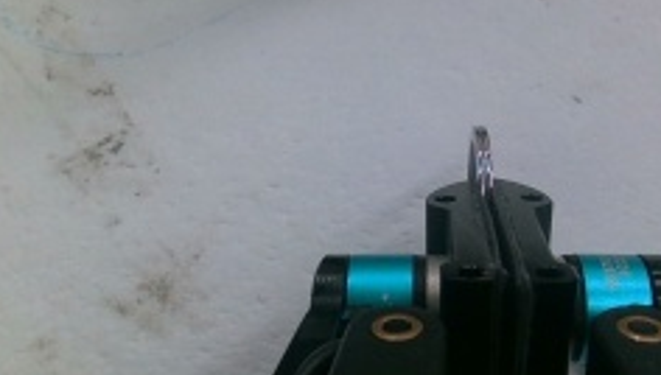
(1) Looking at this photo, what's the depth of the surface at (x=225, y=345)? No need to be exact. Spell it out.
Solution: four inches
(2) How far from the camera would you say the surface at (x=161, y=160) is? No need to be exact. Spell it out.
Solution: five inches
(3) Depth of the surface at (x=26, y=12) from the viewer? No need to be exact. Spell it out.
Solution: six inches
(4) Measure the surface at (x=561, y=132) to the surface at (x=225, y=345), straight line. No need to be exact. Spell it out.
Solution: three inches
